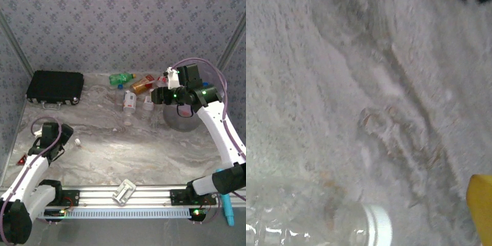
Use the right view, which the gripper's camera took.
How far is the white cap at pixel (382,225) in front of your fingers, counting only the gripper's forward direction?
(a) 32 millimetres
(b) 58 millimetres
a
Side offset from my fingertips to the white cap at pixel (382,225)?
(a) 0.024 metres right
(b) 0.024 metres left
a
